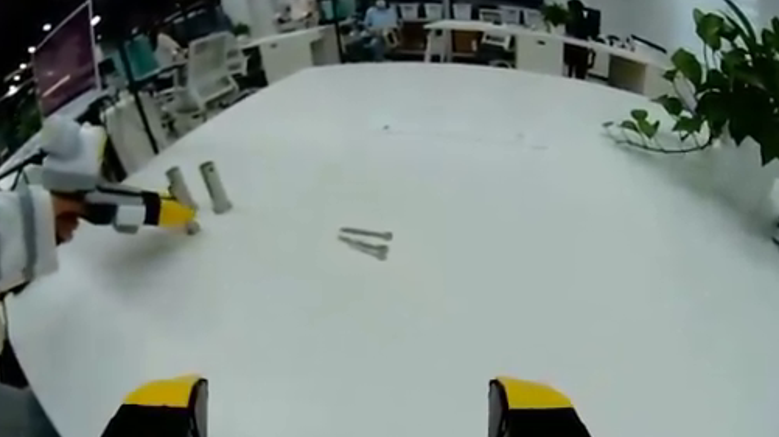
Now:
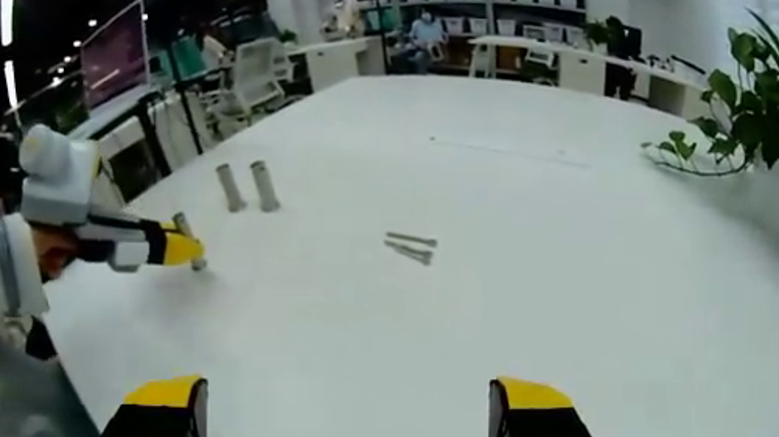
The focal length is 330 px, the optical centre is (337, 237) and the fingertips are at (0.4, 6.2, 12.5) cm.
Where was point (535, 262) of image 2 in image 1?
[498, 250]
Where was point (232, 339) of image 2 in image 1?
[195, 345]
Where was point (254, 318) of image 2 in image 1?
[213, 324]
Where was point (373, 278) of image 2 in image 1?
[329, 277]
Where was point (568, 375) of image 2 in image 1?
[543, 368]
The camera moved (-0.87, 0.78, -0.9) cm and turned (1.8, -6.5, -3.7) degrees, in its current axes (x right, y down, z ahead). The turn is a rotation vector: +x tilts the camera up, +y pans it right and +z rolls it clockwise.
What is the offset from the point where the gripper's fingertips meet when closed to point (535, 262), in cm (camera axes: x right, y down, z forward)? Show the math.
Match in image 1: (498, 250)
Lens distortion: too large to triangulate
Depth ≈ 26.6 cm
Right of the camera ≈ 18.3 cm
Down from the camera ≈ 2.3 cm
From the fingertips = (right, down, depth) − fingertips = (18.3, 2.3, 26.6) − (0.4, 6.2, 12.5) = (17.9, -3.9, 14.1) cm
Would closing now pinch that exact spot? no
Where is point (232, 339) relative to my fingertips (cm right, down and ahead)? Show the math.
Match in image 1: (195, 345)
Lens distortion: too large to triangulate
Depth ≈ 25.8 cm
Right of the camera ≈ -8.8 cm
Down from the camera ≈ 8.6 cm
From the fingertips = (right, down, depth) − fingertips = (-8.8, 8.6, 25.8) − (0.4, 6.2, 12.5) = (-9.2, 2.4, 13.3) cm
Would closing now pinch that exact spot? no
